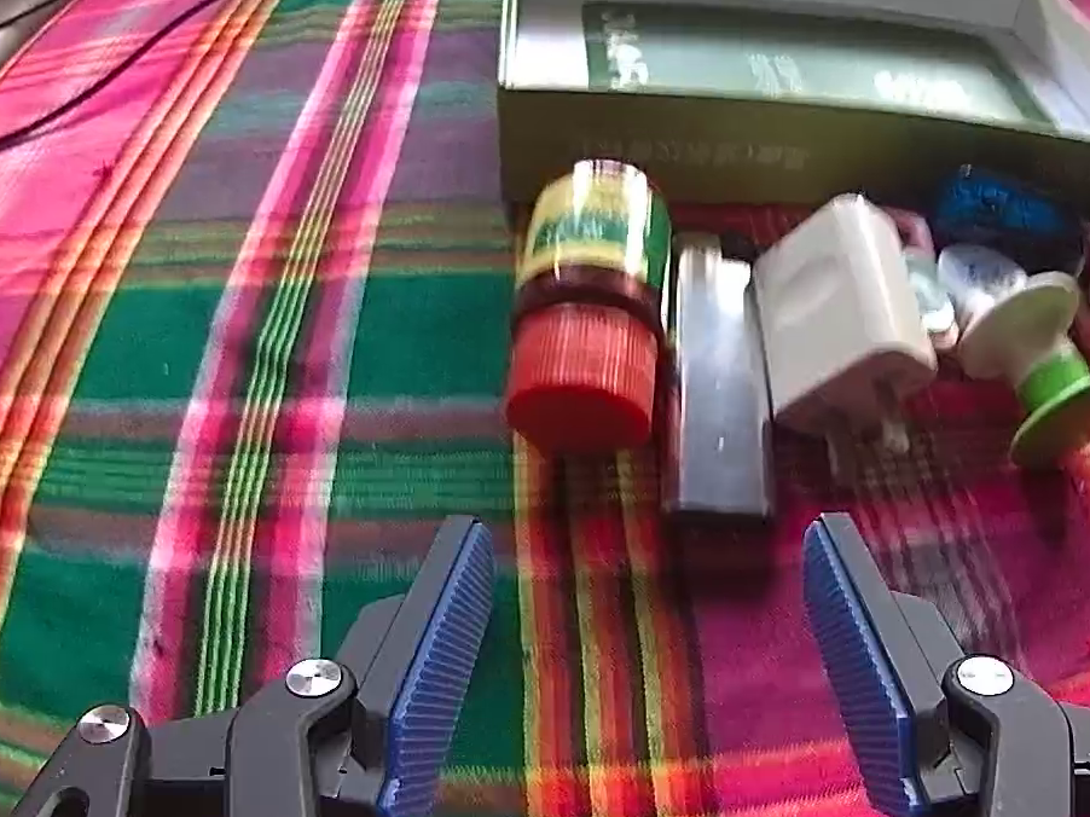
If a reach ended at the white plug instead of the green-and-white spool, which way must the arm go to fix it, left or right? Right
Suppose the green-and-white spool is centered in the frame; which way should the camera turn to center the red-capped jar instead, right or left? Left
If the picture were mirrored vertically, on which side of the red-capped jar would the white plug show up, left or right? Right
